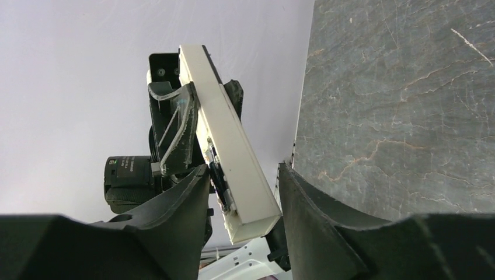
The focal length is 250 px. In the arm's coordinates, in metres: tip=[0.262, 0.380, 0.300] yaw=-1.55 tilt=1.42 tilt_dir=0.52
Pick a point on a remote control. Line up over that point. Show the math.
Remote control: at (236, 164)
Spot straight below the gripper: right of the picture
Gap right in the picture ≈ 0.014 m, after correcting for the viewing angle (in raw pixels, the point is left of the landing spot)
Gap up in the picture ≈ 0.002 m
Picture right, in the arm's axes = (cos(yaw), sin(yaw)) = (cos(-1.55), sin(-1.55)) = (0.021, -1.000)
Picture up, in the arm's axes = (-sin(yaw), cos(yaw)) = (1.000, 0.021)
Move = gap right * picture right + gap up * picture up = 0.014 * (0.021, -1.000) + 0.002 * (1.000, 0.021) = (0.002, -0.014) m
Target = tip + move = (0.262, 0.380) + (0.002, -0.014) = (0.264, 0.366) m
Distance to move = sqrt(0.002^2 + (-0.014)^2) = 0.014 m
Lined up before moving (within 0.02 m)? 0.014 < 0.02, so yes
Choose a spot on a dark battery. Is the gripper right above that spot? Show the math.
Dark battery: at (218, 175)
Spot straight below the gripper: right of the picture
Gap right in the picture ≈ 0.003 m
Gap up in the picture ≈ -0.004 m
Picture right, in the arm's axes = (cos(yaw), sin(yaw)) = (cos(-1.55), sin(-1.55)) = (0.021, -1.000)
Picture up, in the arm's axes = (-sin(yaw), cos(yaw)) = (1.000, 0.021)
Move = gap right * picture right + gap up * picture up = 0.003 * (0.021, -1.000) + (-0.004) * (1.000, 0.021) = (-0.004, -0.003) m
Target = tip + move = (0.262, 0.380) + (-0.004, -0.003) = (0.258, 0.377) m
Distance to move = sqrt((-0.004)^2 + (-0.003)^2) = 0.005 m
Lined up (within 0.02 m)? 0.005 < 0.02, so yes
